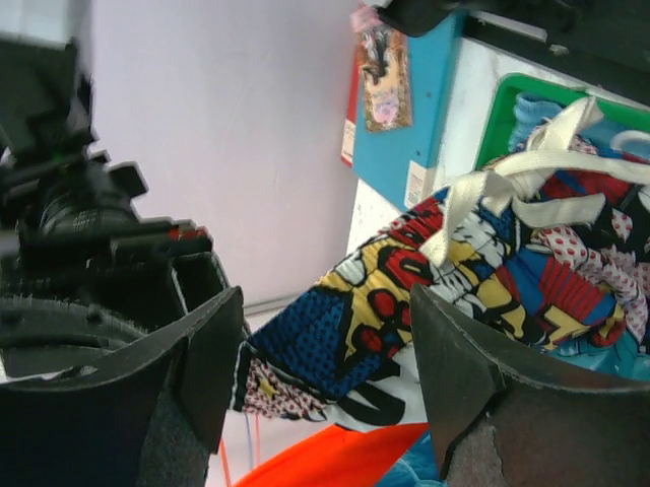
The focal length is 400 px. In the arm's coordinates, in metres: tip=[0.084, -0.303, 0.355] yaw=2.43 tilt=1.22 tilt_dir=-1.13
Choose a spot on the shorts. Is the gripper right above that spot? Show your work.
Shorts: pixel (376, 315)
Going straight down, the gripper lands at: (477, 259)
Error right in the picture ≈ 0.000 m
Error up in the picture ≈ -0.016 m
Picture right, in the arm's axes = (cos(yaw), sin(yaw)) = (cos(2.43), sin(2.43)) = (-0.757, 0.653)
Picture up, in the arm's axes = (-sin(yaw), cos(yaw)) = (-0.653, -0.757)
Move = error right * picture right + error up * picture up = 0.000 * (-0.757, 0.653) + (-0.016) * (-0.653, -0.757) = (0.010, 0.012) m
Goal = tip + move = (0.084, -0.303) + (0.010, 0.012) = (0.094, -0.291) m
Distance to move = sqrt(0.010^2 + 0.012^2) = 0.016 m
Lined up (within 0.02 m)? 0.016 < 0.02, so yes
